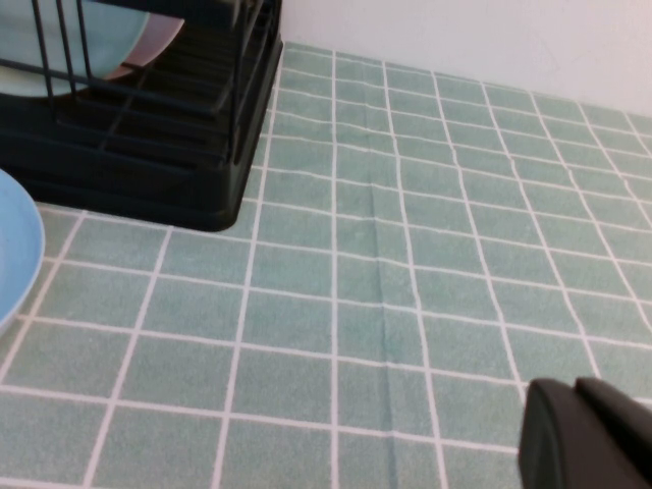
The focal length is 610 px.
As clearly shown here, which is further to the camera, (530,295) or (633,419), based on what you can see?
(530,295)

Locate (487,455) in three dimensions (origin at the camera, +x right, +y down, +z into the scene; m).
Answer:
(0.079, 0.095, 0.288)

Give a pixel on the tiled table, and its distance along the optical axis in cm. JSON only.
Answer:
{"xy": [408, 264], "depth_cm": 37.9}

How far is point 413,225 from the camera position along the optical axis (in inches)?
16.14

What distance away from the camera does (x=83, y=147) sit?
0.337 metres

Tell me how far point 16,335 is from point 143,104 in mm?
182

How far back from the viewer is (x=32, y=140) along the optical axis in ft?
1.116

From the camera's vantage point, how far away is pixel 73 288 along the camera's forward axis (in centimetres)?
31.0

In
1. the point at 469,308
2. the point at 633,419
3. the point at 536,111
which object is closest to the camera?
the point at 633,419

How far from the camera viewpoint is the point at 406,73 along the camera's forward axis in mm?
585

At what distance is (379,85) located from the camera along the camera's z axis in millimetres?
556

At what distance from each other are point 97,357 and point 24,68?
0.611 feet

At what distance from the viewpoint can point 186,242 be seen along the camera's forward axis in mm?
351

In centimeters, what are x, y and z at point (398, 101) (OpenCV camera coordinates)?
(7.1, -13.2, 54.1)

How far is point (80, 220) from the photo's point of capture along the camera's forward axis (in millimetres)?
347

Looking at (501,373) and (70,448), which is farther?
(501,373)

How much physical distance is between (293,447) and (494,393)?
11.2cm

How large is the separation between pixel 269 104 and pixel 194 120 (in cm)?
10.0
